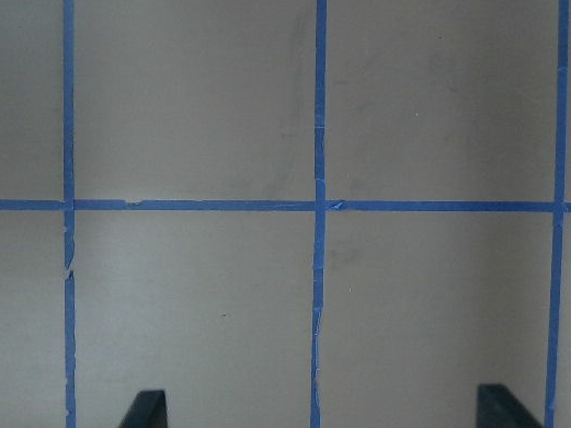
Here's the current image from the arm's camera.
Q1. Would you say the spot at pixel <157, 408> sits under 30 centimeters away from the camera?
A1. Yep.

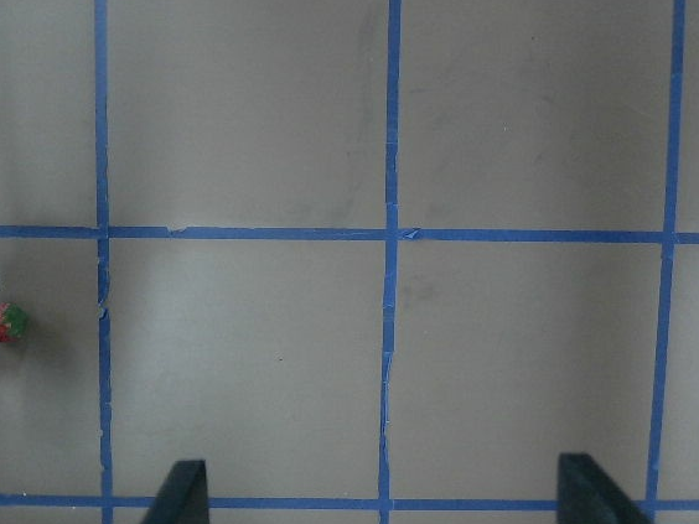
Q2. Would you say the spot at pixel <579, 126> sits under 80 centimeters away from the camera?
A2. Yep.

